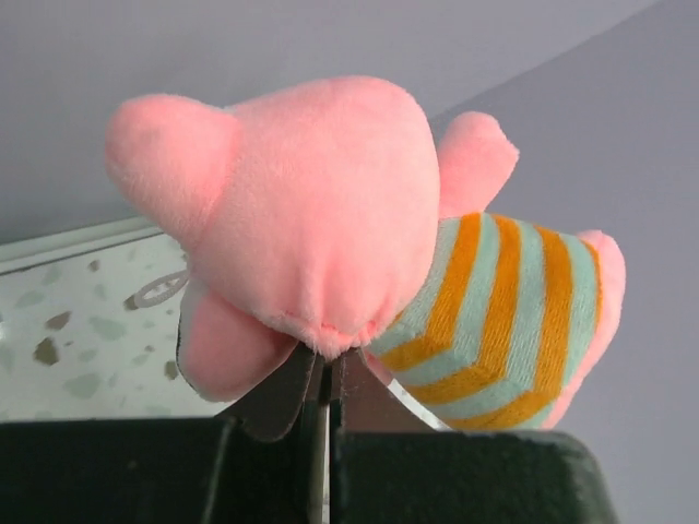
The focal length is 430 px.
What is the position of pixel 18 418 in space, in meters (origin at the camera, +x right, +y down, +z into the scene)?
(-0.263, 0.119, 0.327)

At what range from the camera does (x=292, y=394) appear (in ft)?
0.283

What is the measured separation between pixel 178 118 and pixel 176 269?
38.6 cm

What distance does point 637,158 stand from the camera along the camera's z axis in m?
0.497

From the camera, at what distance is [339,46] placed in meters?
0.260

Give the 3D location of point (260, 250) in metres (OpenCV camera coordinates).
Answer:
(-0.023, -0.004, 0.101)

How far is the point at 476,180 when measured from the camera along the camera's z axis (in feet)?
0.453

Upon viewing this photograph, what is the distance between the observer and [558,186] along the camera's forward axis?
55.2cm

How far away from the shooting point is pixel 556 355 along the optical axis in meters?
0.116

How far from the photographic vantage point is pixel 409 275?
106mm

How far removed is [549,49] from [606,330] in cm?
46.5

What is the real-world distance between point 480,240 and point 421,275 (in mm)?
30

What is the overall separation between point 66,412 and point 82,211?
169mm

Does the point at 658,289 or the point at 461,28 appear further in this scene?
the point at 658,289

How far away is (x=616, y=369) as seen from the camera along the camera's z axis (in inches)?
22.70

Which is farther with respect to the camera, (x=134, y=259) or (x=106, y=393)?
(x=134, y=259)

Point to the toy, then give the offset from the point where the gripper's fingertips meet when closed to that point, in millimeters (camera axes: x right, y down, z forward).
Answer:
(329, 209), offset (2, -38, -48)
